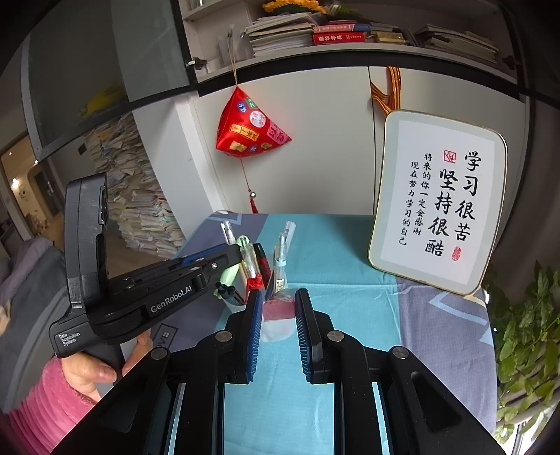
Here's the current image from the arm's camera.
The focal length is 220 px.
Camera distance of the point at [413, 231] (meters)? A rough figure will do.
0.26 m

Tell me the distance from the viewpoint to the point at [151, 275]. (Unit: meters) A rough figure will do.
0.17 m

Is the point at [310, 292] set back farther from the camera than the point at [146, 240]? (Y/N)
N

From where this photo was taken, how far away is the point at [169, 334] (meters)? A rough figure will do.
0.28 m

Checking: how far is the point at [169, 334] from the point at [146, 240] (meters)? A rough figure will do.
1.24 m

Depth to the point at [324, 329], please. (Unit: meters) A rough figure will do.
0.08 m

